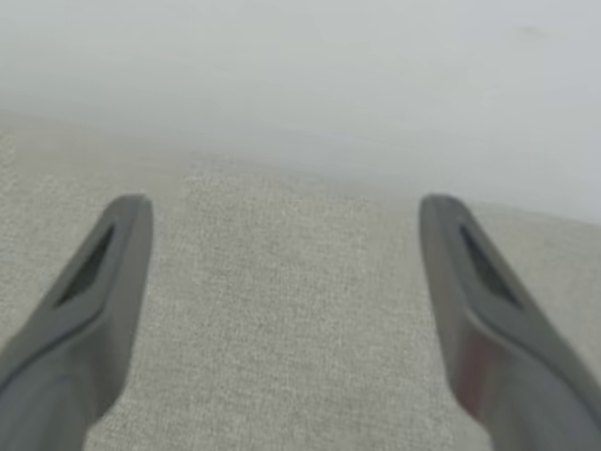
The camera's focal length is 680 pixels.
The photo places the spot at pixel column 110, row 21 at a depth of 61 cm.
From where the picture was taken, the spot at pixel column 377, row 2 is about 57 cm away.
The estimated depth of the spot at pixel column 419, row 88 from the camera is 62 cm.
